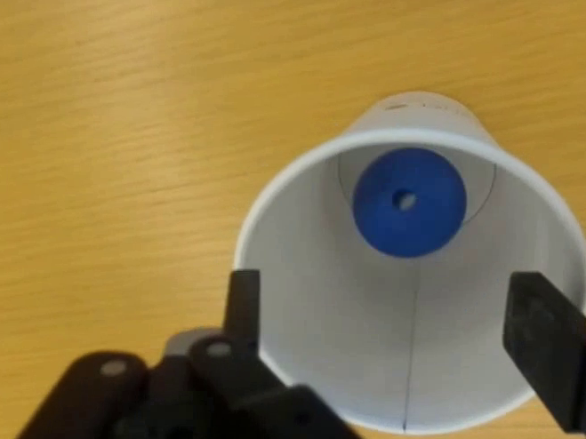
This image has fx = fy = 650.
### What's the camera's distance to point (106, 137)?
approximately 292 mm

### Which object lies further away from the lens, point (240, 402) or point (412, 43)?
point (412, 43)

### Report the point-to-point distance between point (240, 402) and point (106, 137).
approximately 217 mm

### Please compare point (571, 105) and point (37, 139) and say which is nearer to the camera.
point (571, 105)

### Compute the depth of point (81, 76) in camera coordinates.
approximately 283 mm

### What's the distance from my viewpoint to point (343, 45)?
approximately 255 mm

